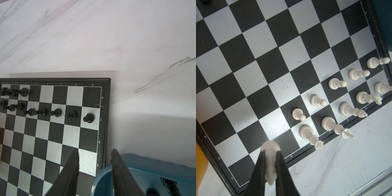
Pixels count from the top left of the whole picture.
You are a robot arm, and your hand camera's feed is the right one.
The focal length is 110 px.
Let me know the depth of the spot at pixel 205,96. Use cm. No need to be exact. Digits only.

13

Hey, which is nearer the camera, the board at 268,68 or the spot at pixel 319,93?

board at 268,68

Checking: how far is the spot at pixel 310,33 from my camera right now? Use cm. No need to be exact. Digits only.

17

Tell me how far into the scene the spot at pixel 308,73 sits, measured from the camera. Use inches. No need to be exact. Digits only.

7

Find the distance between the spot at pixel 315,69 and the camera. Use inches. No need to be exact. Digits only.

7

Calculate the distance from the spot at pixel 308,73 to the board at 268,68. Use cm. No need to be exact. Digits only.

6

